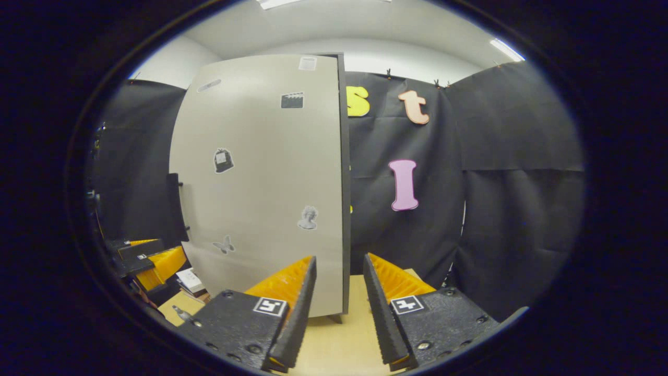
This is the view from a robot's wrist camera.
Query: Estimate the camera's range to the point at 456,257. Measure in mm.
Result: The depth is 864 millimetres.
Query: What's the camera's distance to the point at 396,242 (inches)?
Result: Its depth is about 33.9 inches.
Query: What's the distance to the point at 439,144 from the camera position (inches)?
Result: Approximately 31.9 inches.
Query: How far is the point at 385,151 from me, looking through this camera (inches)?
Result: It's roughly 32.8 inches from the lens.
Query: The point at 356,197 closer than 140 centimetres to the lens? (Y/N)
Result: Y
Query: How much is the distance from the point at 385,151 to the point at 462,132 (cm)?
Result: Around 55.5 centimetres, point to point.
